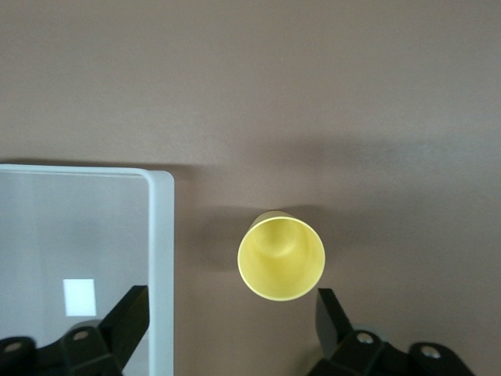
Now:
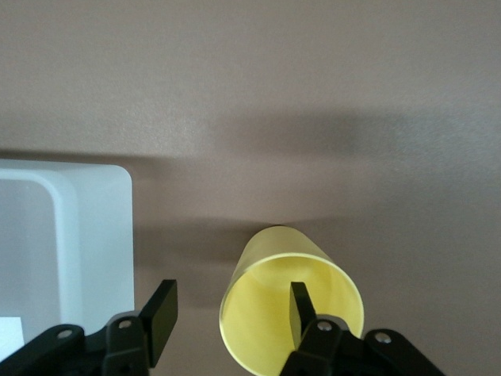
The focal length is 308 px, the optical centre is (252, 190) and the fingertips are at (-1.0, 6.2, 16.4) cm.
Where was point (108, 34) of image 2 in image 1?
[160, 85]
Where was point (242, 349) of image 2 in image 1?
[250, 280]
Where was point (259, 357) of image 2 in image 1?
[261, 286]
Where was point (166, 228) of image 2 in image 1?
[196, 213]
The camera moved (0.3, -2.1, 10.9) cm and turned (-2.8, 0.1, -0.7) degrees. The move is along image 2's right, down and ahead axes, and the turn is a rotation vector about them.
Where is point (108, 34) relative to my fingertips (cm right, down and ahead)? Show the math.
Match in image 1: (160, 85)
Lens distortion: small
Without the rotation = (160, 85) rotated by (2.8, -0.1, 0.7) degrees = (159, 67)
Parallax in x = 159 - 108 = 51 px
Pixels from centre = 159 - 252 = -93 px
Depth = (focal length · move right - pixels from centre · move ahead) / parallax = (308 · 0.3 - (-93) · 10.9) / 51 = (92.4 - (-1013.7)) / 51 = 1106.1 / 51 = 21.7 cm
Right of the camera ≈ -10.2 cm
Down from the camera ≈ -11.2 cm
From the fingertips = (right, down, depth) - fingertips = (-10.2, -11.2, 21.7) - (-1.0, 6.2, 16.4) = (-9.2, -17.4, 5.3) cm
Between the fingers? no
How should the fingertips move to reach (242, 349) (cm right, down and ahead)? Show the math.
Match in image 1: (250, 280)
Lens distortion: small
Without the rotation = (250, 280) rotated by (2.8, -0.1, 0.7) degrees = (248, 264)
Parallax in y = 264 - 349 = -85 px
Pixels from centre = 264 - 190 = 74 px
Depth = (focal length · move down - pixels from centre · move ahead) / parallax = (308 · (-2.1) - 74 · 10.9) / (-85) = (-646.8 - 806.6) / (-85) = -1453.4 / (-85) = 17.1 cm
Right of the camera = (x - centre x) · depth / focal length = (242 - 252) · 17.1 / 308 = -0.6 cm
Down from the camera = (y - centre y) · depth / focal length = (349 - 190) · 17.1 / 308 = 8.8 cm
From the fingertips = (right, down, depth) - fingertips = (-0.6, 8.8, 17.1) - (-1.0, 6.2, 16.4) = (0.4, 2.6, 0.7) cm
Between the fingers? no
